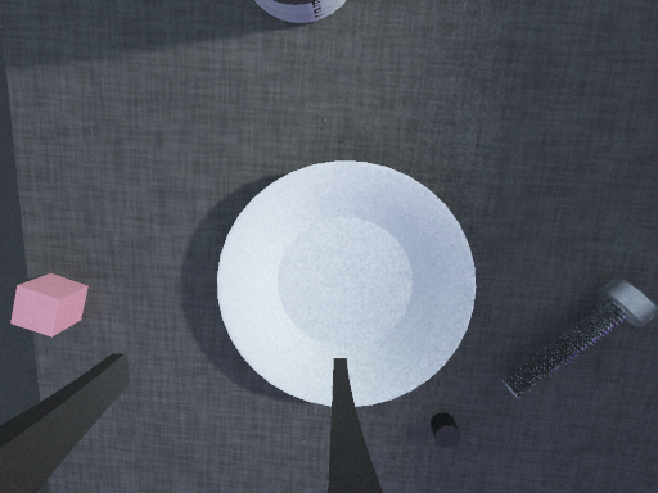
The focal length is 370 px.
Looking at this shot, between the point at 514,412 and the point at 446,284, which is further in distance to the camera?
the point at 514,412

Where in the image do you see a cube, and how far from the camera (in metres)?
[49, 304], 0.239 metres

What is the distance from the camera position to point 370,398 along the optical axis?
25.1 centimetres

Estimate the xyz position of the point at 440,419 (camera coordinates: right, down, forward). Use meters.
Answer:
(0.081, 0.126, 0.269)

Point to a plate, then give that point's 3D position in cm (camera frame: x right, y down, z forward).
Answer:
(346, 281), at (1.2, 2.4, 25.3)

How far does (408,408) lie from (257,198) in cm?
18.9

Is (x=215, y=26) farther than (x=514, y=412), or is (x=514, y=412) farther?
(x=514, y=412)

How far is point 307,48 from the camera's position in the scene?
22.7 centimetres

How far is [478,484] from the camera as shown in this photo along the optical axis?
28.7cm

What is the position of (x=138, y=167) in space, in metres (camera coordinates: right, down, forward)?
(-0.127, -0.053, 0.246)

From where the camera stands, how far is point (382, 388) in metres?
0.252

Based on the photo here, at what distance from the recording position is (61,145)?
0.245m

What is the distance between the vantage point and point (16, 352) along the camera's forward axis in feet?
4.066

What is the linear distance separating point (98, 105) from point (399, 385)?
270 millimetres

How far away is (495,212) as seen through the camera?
243mm

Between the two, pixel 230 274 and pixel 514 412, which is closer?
pixel 230 274

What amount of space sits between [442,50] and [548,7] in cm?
6.4

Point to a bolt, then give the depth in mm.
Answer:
(586, 331), 236 mm

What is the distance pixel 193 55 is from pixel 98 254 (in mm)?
150

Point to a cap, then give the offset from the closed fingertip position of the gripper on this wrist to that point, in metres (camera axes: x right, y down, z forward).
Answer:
(445, 429), offset (0.114, 0.091, 0.144)

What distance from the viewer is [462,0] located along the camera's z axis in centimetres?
21.8
